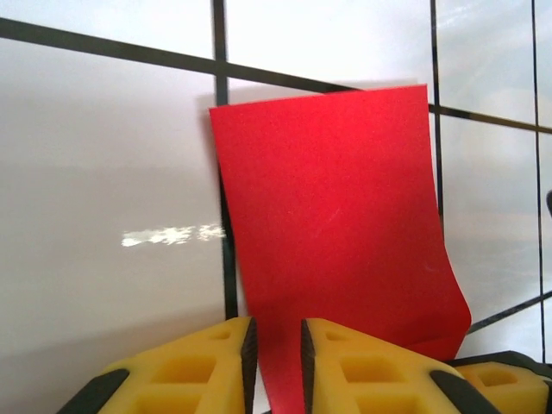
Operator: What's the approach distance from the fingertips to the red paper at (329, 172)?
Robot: Still 35 mm.
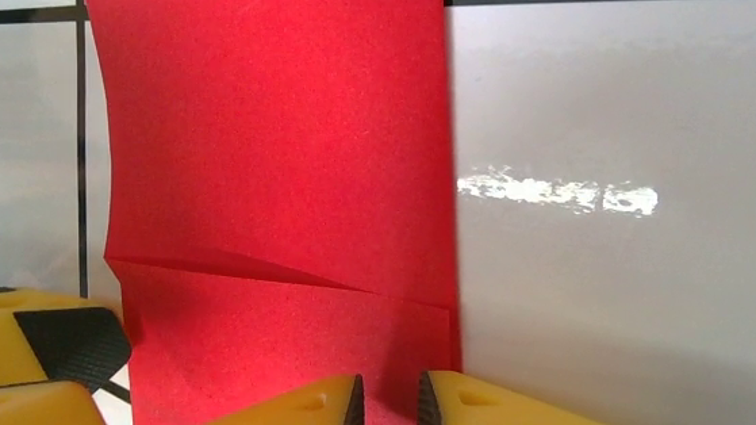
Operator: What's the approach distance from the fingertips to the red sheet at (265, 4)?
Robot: Still 43 mm.
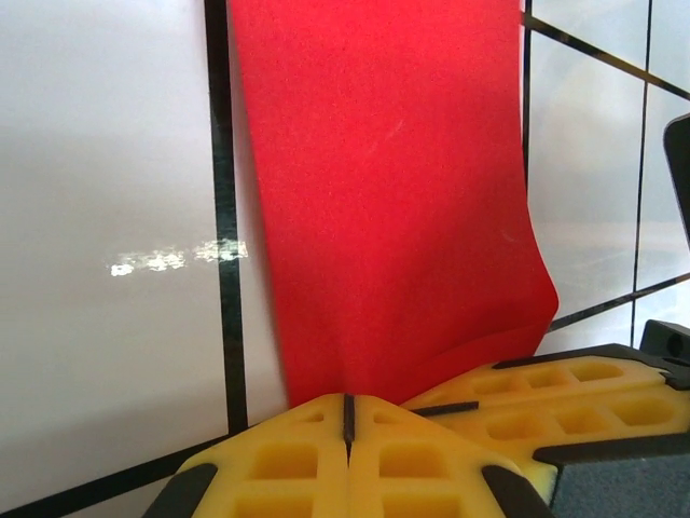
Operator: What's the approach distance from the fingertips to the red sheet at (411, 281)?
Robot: Still 25 mm.
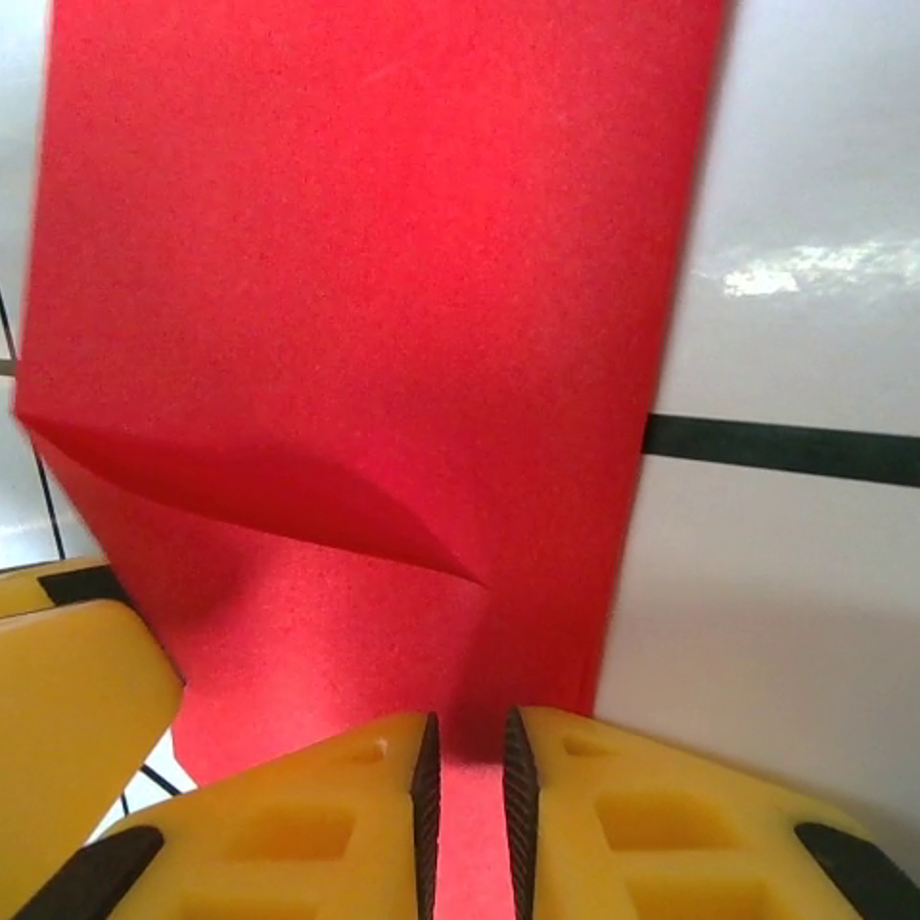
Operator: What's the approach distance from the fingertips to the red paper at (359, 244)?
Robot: Still 23 mm.
